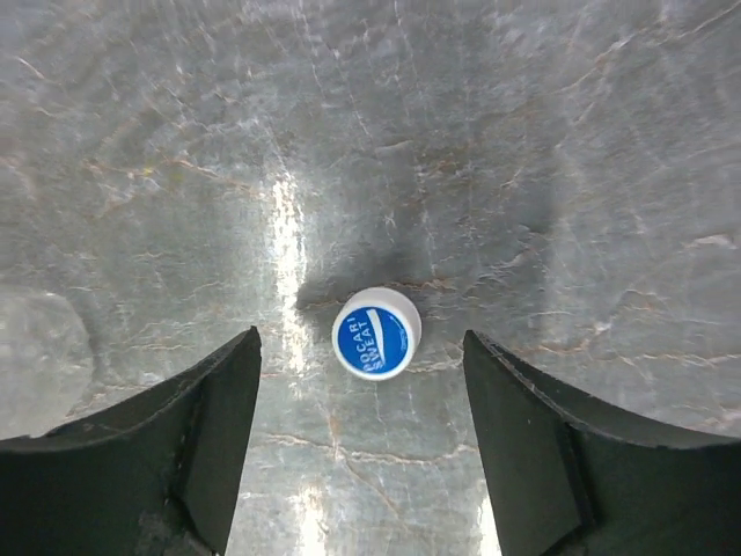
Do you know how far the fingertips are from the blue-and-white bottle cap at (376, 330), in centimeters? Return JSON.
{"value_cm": 0.7}
